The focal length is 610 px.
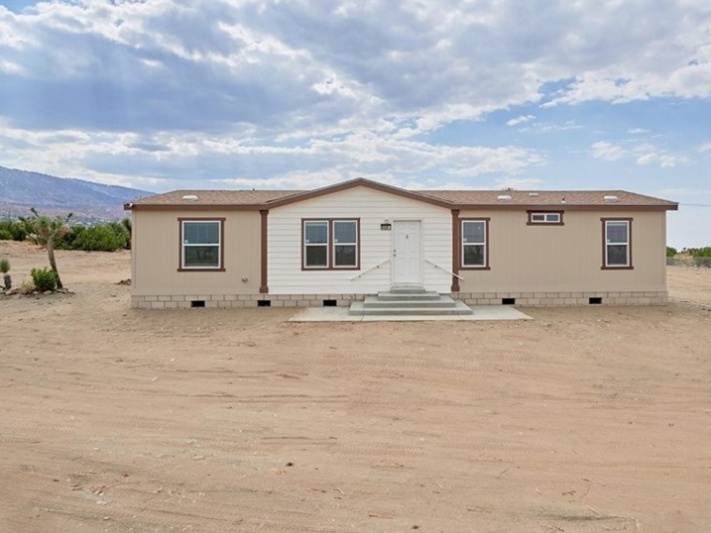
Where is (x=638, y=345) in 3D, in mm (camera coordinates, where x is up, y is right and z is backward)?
(-1632, 5860, -12416)

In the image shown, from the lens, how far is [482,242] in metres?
17.8

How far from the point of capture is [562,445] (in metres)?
6.93

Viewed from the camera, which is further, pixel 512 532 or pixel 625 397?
pixel 625 397

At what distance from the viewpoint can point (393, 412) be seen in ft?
27.1

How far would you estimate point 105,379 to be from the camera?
10200 millimetres

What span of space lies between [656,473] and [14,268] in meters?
31.1

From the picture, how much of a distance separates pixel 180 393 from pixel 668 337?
10341 mm

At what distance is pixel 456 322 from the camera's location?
1496 centimetres

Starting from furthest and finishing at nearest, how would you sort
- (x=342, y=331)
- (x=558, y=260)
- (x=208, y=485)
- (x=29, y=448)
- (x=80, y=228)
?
(x=80, y=228) > (x=558, y=260) > (x=342, y=331) > (x=29, y=448) > (x=208, y=485)

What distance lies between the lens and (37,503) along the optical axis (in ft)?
18.1

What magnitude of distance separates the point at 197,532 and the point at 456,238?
45.3ft

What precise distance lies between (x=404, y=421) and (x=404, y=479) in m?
1.89

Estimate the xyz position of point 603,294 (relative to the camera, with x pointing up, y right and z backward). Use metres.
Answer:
(-0.84, 7.39, -17.84)

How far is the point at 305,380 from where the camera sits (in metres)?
9.95

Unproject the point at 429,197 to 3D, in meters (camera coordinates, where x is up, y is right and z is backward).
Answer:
(2.02, 2.19, -17.64)

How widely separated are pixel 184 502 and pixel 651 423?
18.8ft

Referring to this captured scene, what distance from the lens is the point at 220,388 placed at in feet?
31.4

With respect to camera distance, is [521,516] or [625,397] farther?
[625,397]

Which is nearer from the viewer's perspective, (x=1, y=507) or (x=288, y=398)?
(x=1, y=507)

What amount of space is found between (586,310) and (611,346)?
15.9 ft

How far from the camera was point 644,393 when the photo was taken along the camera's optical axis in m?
9.05

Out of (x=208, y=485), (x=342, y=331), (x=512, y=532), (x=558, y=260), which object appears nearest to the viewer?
(x=512, y=532)
